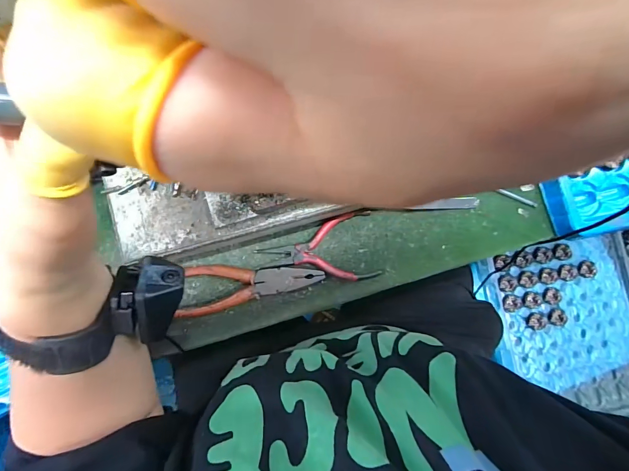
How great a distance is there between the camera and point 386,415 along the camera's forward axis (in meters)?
0.24

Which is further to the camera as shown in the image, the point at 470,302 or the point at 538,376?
the point at 538,376

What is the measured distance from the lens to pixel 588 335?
0.66m

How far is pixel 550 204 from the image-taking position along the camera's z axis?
0.37 meters

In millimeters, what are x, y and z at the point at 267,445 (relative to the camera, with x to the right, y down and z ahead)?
(-32, 142, 239)

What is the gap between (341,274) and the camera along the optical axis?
1.169 feet

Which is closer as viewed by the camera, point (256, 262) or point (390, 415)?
point (390, 415)

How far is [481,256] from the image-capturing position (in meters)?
0.37

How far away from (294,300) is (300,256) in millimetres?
46

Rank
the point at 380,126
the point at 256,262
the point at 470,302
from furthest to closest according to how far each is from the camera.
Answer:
the point at 470,302 → the point at 380,126 → the point at 256,262

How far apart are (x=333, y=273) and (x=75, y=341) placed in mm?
221

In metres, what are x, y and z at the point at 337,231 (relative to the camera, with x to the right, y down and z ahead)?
(0.023, -0.004, 0.368)

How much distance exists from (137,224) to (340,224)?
0.634 ft

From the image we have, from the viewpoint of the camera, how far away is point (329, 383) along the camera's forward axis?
284mm

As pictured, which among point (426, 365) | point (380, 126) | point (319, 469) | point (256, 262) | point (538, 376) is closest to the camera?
point (319, 469)

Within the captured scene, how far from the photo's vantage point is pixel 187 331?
0.35 m

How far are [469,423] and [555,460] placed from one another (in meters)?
0.05

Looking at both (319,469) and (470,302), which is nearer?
(319,469)

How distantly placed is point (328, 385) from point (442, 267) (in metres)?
0.17

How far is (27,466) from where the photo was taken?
238mm

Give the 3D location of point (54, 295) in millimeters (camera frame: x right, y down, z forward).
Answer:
(-131, 31, 178)

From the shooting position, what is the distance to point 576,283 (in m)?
0.67

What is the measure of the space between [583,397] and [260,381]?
26.56 inches
